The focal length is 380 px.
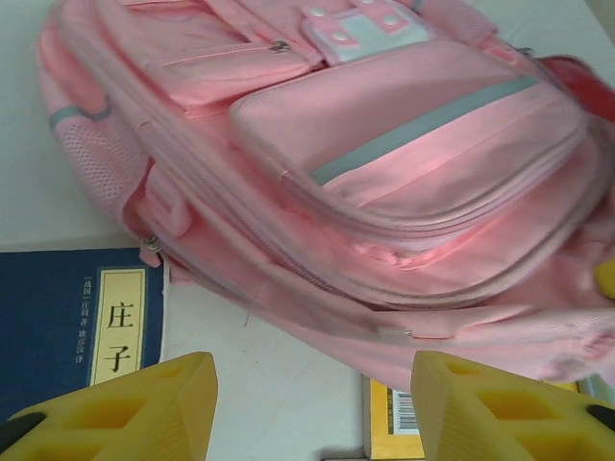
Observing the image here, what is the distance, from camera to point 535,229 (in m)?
0.20

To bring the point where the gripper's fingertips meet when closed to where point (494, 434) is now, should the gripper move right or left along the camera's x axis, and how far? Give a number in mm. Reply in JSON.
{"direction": "right", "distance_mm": 27}

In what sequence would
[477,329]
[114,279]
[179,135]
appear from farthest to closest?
[114,279], [179,135], [477,329]

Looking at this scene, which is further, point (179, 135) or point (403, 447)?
point (403, 447)

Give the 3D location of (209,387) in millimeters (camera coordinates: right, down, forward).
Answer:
(-24, 38, 91)

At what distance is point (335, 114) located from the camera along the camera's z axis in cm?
22.6

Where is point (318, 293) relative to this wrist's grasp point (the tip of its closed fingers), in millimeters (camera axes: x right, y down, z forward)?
(3, -6, 80)

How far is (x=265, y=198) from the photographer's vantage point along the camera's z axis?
0.622 feet

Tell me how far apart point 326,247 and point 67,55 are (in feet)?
0.75

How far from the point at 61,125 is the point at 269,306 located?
190 millimetres

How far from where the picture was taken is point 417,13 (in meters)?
0.37

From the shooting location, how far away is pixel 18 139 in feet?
0.99

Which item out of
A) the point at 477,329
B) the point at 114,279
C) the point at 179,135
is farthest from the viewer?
the point at 114,279

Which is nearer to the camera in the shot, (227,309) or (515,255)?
(515,255)

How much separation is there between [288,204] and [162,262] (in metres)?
0.13

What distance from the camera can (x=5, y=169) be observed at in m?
0.29

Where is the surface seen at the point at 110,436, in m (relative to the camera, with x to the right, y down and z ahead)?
(-0.031, 0.033, 0.059)

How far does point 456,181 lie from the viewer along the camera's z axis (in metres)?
0.19

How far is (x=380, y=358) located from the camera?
0.562 ft

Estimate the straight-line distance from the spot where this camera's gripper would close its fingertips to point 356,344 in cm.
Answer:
8.2

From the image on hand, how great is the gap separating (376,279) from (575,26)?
0.67 m

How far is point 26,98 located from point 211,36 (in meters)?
0.17

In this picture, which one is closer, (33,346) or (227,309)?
(33,346)

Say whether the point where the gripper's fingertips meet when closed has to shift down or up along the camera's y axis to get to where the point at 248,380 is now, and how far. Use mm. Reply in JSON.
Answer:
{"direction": "down", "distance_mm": 79}

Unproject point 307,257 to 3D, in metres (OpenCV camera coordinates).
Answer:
(0.000, 0.013, 0.173)

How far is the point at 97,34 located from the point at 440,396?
0.973 feet

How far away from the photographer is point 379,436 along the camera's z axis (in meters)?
0.28
